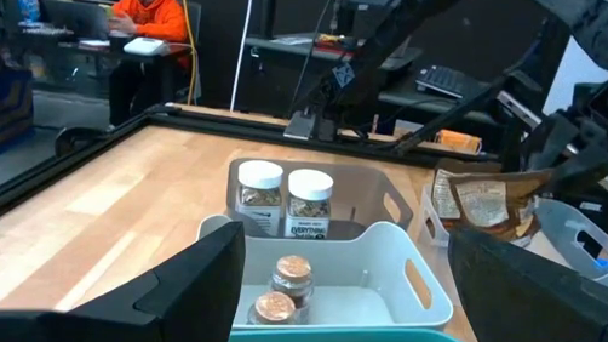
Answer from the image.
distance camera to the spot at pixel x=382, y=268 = 15.8 inches
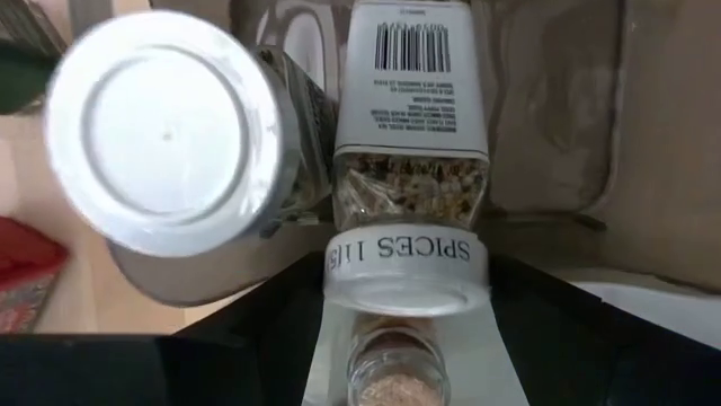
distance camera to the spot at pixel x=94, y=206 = 2.6 inches
